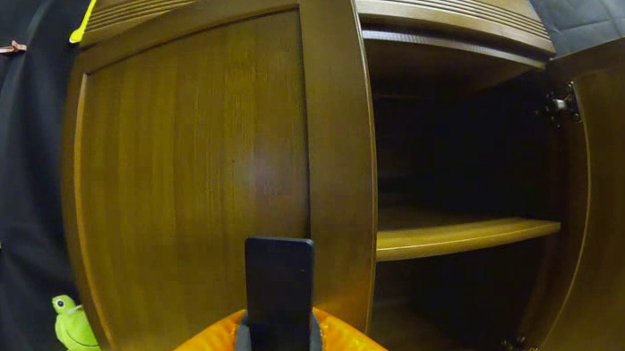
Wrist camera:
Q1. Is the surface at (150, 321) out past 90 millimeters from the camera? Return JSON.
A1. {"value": true}

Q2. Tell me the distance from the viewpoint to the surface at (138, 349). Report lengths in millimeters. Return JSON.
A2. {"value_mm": 190}

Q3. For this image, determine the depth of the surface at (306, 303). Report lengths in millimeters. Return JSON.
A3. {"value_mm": 117}

